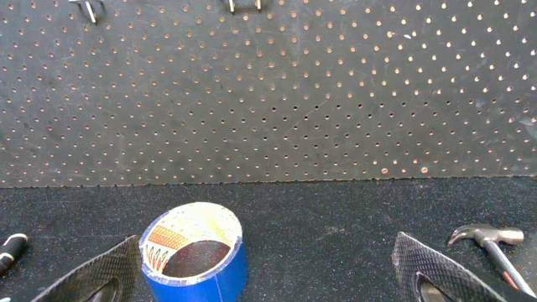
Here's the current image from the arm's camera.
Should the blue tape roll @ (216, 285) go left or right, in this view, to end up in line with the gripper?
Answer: Right
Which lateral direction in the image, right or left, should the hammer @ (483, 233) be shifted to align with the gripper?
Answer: Left
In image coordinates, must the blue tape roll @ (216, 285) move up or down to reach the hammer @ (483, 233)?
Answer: Up
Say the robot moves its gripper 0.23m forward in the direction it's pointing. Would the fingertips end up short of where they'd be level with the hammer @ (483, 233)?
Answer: No
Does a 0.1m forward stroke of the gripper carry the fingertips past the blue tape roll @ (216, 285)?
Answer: Yes
